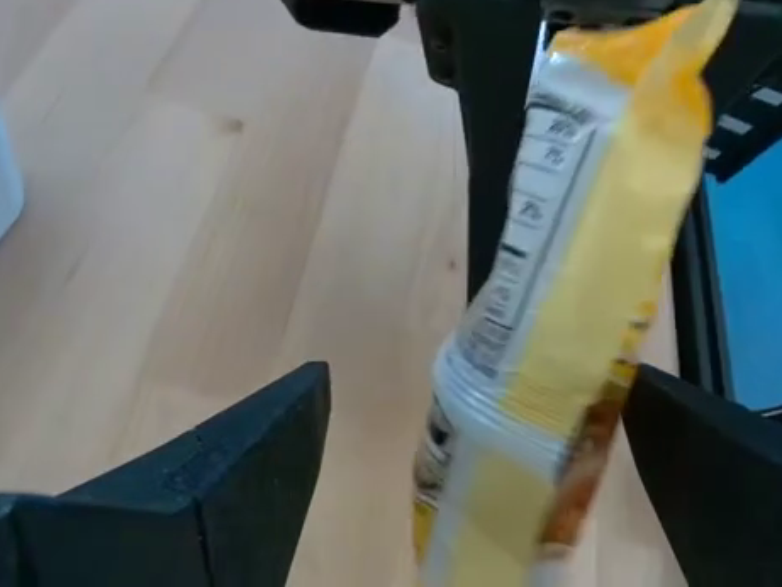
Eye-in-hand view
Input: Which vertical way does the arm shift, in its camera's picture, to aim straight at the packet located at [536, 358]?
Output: Up.
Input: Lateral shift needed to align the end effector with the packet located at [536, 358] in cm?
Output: 0.8 centimetres right.
